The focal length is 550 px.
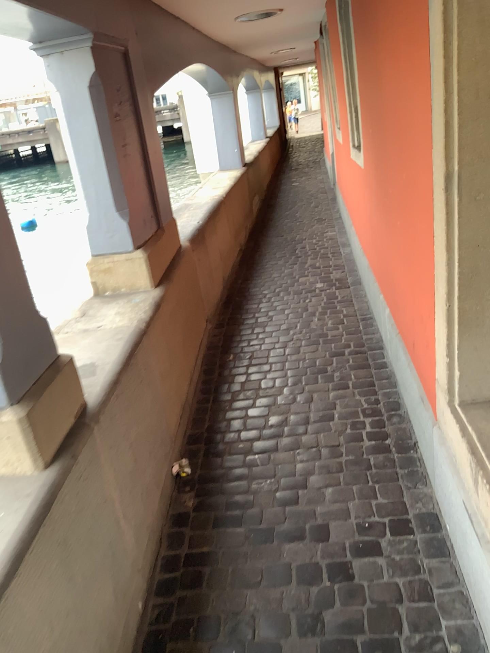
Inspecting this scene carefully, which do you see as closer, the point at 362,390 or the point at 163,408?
the point at 163,408

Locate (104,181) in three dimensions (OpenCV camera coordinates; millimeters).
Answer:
(-637, -633, 2500)

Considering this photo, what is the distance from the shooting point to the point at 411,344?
7.28 ft

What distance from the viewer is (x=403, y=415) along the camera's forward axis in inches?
98.7

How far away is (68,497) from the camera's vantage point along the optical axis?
1.38 m

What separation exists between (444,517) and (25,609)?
4.16 feet

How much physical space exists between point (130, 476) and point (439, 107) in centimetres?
147

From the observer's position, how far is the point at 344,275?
14.6 feet

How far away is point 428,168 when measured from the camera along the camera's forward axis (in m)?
1.65

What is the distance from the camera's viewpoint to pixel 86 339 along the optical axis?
7.03ft

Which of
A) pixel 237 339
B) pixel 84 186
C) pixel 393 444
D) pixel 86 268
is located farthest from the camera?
pixel 237 339

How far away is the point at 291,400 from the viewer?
9.19 feet

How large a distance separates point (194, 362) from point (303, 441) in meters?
0.94

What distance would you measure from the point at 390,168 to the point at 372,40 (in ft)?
1.81

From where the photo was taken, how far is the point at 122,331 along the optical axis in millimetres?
2164

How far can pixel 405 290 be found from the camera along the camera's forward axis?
2.26 m

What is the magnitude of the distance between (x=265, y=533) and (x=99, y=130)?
1833mm

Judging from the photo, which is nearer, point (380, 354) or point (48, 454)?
point (48, 454)

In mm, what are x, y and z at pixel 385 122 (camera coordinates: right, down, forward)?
(584, -813, 2252)

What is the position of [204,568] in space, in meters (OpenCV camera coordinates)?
(-0.14, 0.86, 1.89)

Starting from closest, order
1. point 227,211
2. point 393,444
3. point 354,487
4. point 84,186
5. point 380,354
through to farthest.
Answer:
point 354,487 → point 393,444 → point 84,186 → point 380,354 → point 227,211

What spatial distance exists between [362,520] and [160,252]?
1.78m

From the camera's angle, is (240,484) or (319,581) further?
(240,484)
